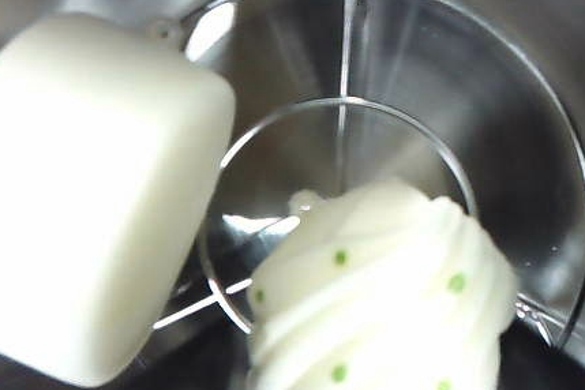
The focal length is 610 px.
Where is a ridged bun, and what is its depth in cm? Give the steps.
Location: (381, 334)
Endpoints: (250, 306), (499, 360)
Apparent span = √((499 - 250)² + (360 - 306)²) = 255 px
True span ≈ 4.5 cm
Depth = focal length · true span / apparent span = 610 · 4.5 / 255 = 10.8 cm
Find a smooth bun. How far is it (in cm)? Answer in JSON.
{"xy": [68, 198], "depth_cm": 8.7}
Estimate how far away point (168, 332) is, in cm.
14.0
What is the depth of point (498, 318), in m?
0.107
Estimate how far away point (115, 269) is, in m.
0.090
